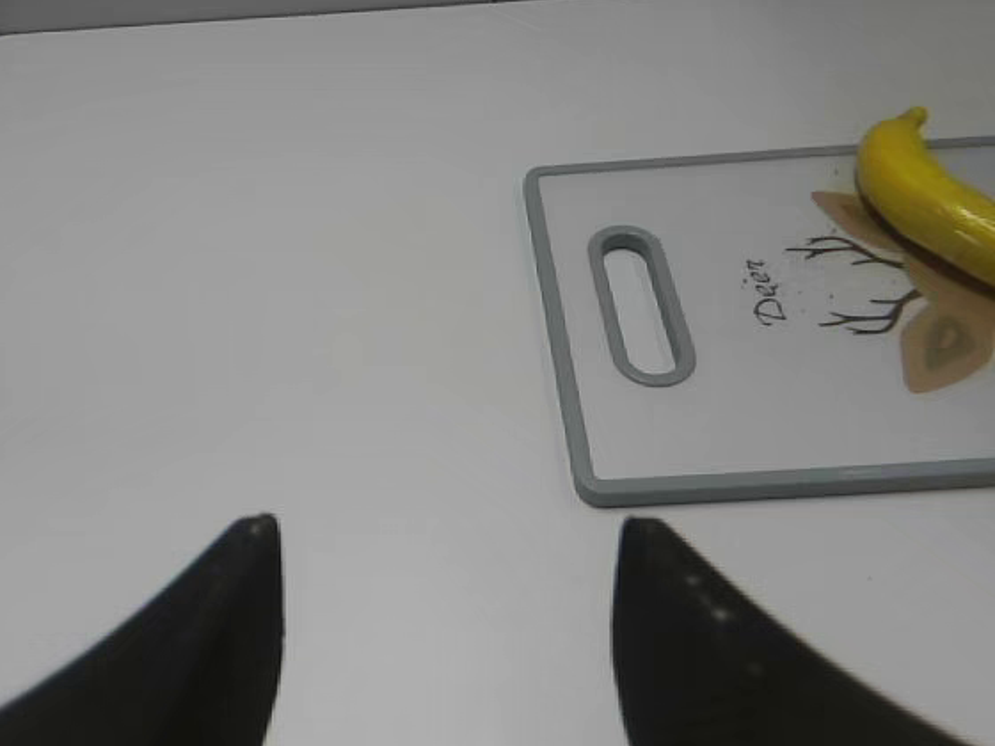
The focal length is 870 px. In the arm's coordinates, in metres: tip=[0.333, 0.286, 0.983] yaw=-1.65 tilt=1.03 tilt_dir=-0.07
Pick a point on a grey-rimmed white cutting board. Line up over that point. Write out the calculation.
Grey-rimmed white cutting board: pixel (835, 372)
Where the gripper would land: below the image
Error right in the image: about 0.184 m
Error up in the image: about 0.203 m
Image right, in the arm's axes = (cos(yaw), sin(yaw)) = (cos(-1.65), sin(-1.65)) = (-0.079, -0.997)
Image up, in the arm's axes = (-sin(yaw), cos(yaw)) = (0.997, -0.079)
Move = error right * image right + error up * image up = 0.184 * (-0.079, -0.997) + 0.203 * (0.997, -0.079) = (0.188, -0.199) m
Goal = tip + move = (0.333, 0.286) + (0.188, -0.199) = (0.521, 0.087) m
Distance to move = sqrt(0.188^2 + (-0.199)^2) = 0.274 m
Lined up before moving (within 0.02 m)? 0.274 >= 0.02, so no
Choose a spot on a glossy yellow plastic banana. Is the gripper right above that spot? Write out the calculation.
Glossy yellow plastic banana: pixel (921, 199)
Where the gripper would land: below the image
Error right in the image: about 0.241 m
Error up in the image: about 0.291 m
Image right, in the arm's axes = (cos(yaw), sin(yaw)) = (cos(-1.65), sin(-1.65)) = (-0.079, -0.997)
Image up, in the arm's axes = (-sin(yaw), cos(yaw)) = (0.997, -0.079)
Move = error right * image right + error up * image up = 0.241 * (-0.079, -0.997) + 0.291 * (0.997, -0.079) = (0.271, -0.263) m
Goal = tip + move = (0.333, 0.286) + (0.271, -0.263) = (0.604, 0.023) m
Distance to move = sqrt(0.271^2 + (-0.263)^2) = 0.378 m
Lined up (within 0.02 m)? 0.378 >= 0.02, so no
